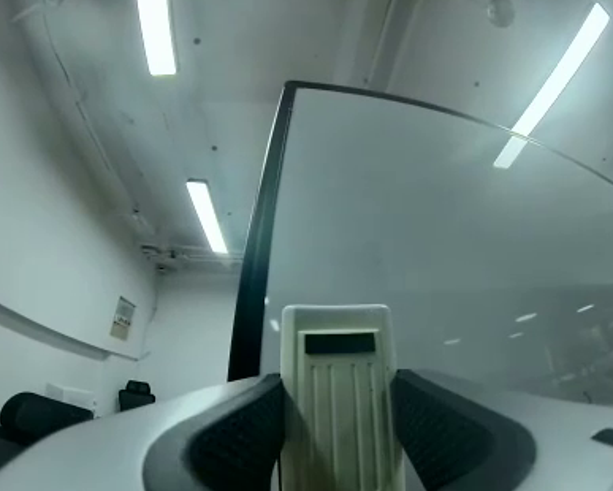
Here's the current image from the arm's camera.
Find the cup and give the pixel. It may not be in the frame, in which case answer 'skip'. skip
distance from the eraser near (338, 428) to point (533, 105) (m)? Roughly is fine. It may not be in the frame, in which case answer 'skip'. Around 2.4 meters.
Distance of point (203, 300) relative to point (122, 209) (m)? Roughly is fine. Somewhere around 1.9 meters.
